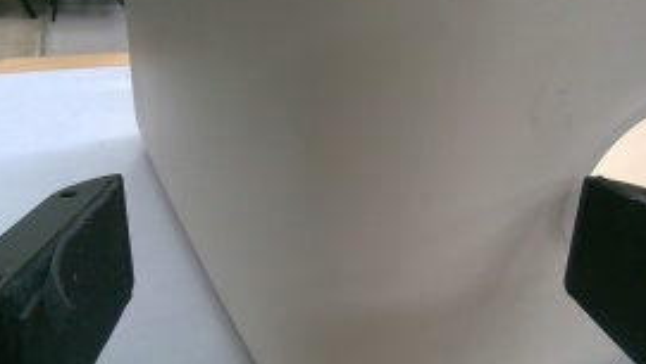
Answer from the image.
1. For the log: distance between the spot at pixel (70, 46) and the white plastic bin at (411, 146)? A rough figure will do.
My estimate is 2.43 m.
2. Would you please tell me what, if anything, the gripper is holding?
The gripper does not appear to be holding anything, as its fingers are wide apart.
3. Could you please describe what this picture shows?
A close-up view of a large, smooth, off-white object on a white surface, with a dark gripper finger visible at each side of the picture.
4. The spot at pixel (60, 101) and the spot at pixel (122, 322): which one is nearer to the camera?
It's the spot at pixel (122, 322).
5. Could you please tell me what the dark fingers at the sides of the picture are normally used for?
Gripping and holding objects.
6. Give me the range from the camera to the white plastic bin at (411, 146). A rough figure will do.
The white plastic bin at (411, 146) sits about 0.10 m away.
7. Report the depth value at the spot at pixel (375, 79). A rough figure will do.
Roughly 0.09 m from the viewpoint.
